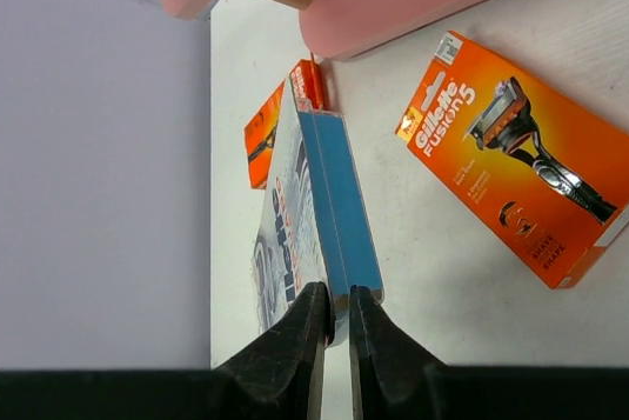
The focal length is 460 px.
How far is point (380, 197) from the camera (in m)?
0.468
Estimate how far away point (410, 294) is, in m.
0.428
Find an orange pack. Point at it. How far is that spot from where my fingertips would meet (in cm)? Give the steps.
Where the fingertips would meet: at (330, 285), depth ≈ 14.9 cm
Orange pack: at (551, 175), depth ≈ 29.2 cm
Ahead = object depth − fingertip depth = 29.2 − 14.9 = 14.3 cm
Right of the fingertips ≈ 13.8 cm
Down from the fingertips ≈ -5.1 cm
Straight-line distance = √(ahead² + right² + down²) = √(14.3² + 13.8² + (-5.1)²) = 20.5 cm
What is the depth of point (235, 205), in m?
0.772
